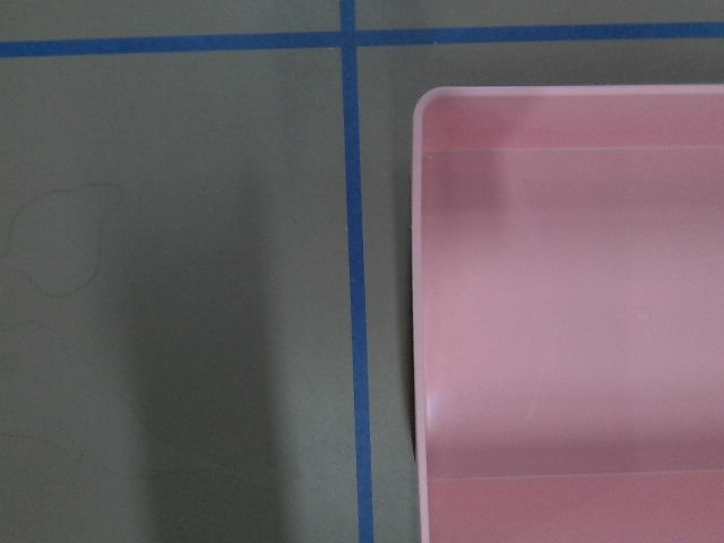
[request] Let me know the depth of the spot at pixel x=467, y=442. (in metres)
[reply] 0.354 metres
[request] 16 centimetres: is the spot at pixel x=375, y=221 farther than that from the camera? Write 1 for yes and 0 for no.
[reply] 1
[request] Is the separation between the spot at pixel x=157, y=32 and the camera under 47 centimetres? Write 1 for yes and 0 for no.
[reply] 1
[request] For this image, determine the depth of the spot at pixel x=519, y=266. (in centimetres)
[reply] 34.8 centimetres
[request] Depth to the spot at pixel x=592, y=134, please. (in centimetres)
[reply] 32.2 centimetres
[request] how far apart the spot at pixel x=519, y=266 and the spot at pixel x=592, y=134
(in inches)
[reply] 3.7 inches
